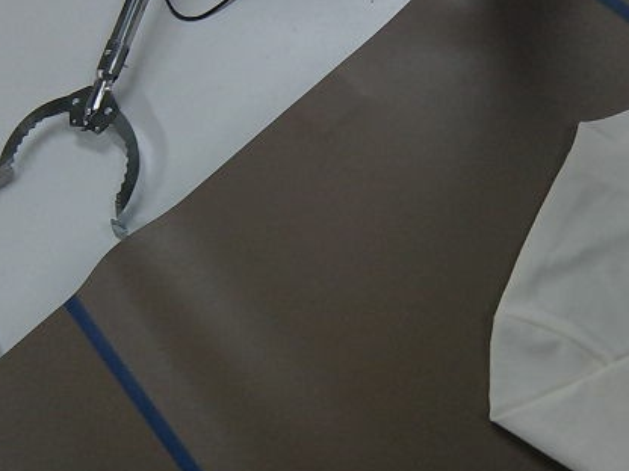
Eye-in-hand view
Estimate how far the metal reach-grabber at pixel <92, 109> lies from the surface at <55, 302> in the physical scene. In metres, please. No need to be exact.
0.17m
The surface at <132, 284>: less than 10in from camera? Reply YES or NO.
NO
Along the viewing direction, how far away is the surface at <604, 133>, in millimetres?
420mm
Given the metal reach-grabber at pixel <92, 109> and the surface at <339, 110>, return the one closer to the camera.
The surface at <339, 110>
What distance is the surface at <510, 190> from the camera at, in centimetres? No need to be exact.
43cm
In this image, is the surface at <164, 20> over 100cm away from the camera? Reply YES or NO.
NO
